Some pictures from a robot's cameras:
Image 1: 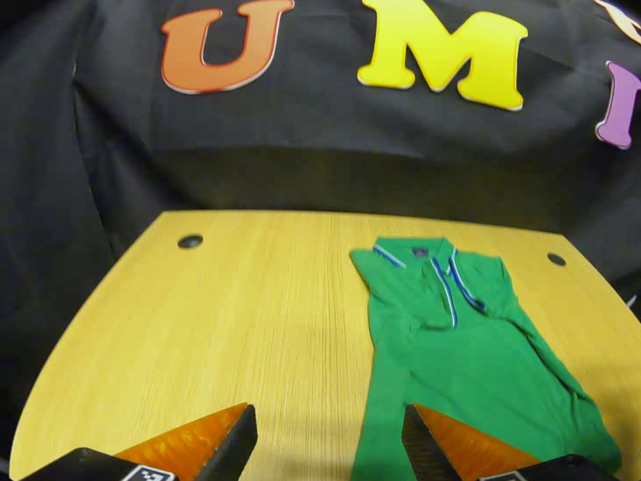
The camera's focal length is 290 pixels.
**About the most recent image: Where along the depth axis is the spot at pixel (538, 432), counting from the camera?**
about 14.5 cm

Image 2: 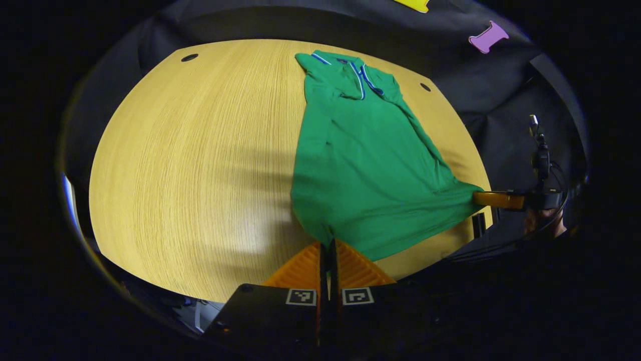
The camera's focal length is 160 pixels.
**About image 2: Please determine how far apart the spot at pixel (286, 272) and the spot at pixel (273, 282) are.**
about 1.4 cm

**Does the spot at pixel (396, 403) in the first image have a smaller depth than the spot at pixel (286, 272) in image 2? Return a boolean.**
false

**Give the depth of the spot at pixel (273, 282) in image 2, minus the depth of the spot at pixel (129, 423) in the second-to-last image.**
-7.9 cm

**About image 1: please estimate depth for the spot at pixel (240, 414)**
about 9.9 cm

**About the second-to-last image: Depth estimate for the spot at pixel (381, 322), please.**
about 29.8 cm

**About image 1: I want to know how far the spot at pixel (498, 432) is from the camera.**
about 16.0 cm

